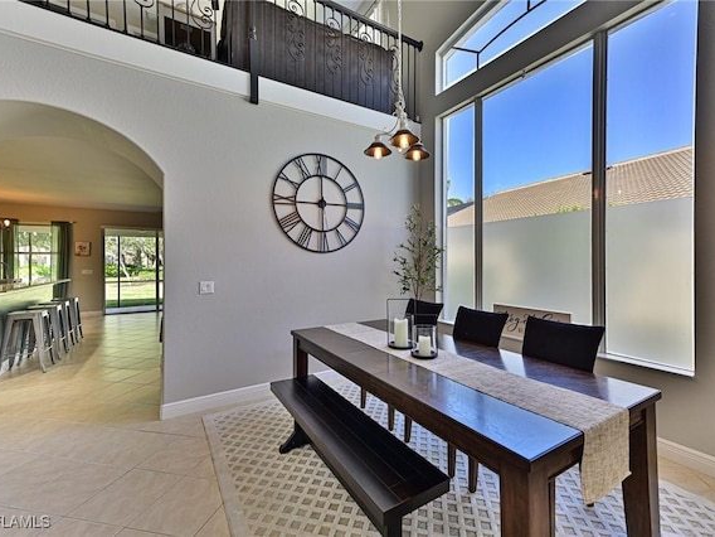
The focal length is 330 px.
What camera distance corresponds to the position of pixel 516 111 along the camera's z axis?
11.2 feet

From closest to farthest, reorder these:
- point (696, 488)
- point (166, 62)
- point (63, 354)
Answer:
point (696, 488) → point (166, 62) → point (63, 354)

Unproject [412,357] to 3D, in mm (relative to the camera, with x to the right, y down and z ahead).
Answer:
(330, 532, 1995)

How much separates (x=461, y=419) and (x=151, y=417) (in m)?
2.88

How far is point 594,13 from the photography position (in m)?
2.63

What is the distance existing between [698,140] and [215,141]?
3.73m

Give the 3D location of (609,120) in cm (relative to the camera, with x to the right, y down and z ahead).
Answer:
(203, -119, 264)

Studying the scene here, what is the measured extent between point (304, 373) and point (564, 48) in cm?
357

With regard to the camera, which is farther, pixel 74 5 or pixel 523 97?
pixel 74 5

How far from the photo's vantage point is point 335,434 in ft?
5.96

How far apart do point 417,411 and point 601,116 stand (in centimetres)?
283

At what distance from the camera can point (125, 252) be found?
8864mm

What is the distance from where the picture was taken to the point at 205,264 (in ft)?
10.3

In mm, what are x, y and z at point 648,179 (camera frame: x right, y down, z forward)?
(2151, -654, 2411)

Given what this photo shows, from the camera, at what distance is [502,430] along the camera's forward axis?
3.76 feet

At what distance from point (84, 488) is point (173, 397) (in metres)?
0.94

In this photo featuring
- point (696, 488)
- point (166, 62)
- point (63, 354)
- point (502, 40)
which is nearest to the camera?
point (696, 488)

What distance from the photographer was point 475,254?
3851mm

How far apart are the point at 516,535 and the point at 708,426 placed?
206 centimetres

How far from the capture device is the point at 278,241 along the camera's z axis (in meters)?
3.53

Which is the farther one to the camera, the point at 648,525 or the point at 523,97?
the point at 523,97

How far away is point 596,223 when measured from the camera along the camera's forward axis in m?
2.70

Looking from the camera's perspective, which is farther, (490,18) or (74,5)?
(74,5)
